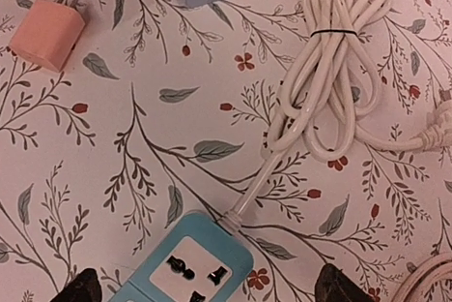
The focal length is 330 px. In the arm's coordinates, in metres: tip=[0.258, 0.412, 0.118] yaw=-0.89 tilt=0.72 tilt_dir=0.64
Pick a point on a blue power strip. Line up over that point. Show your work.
Blue power strip: pixel (199, 265)
Where the gripper would land: (203, 254)
Gap right in the picture ≈ -0.002 m
Gap up in the picture ≈ -0.006 m
Picture right, in the arm's axes = (cos(yaw), sin(yaw)) = (cos(-0.89), sin(-0.89)) = (0.629, -0.777)
Picture up, in the arm's axes = (-sin(yaw), cos(yaw)) = (0.777, 0.629)
Move = gap right × picture right + gap up × picture up = -0.002 × (0.629, -0.777) + (-0.006) × (0.777, 0.629) = (-0.006, -0.002) m
New position = tip + move = (0.258, 0.412) + (-0.006, -0.002) = (0.252, 0.410) m
Length of the move = √((-0.006)² + (-0.002)²) = 0.006 m
Lined up before moving (within 0.02 m)? 0.006 < 0.02, so yes
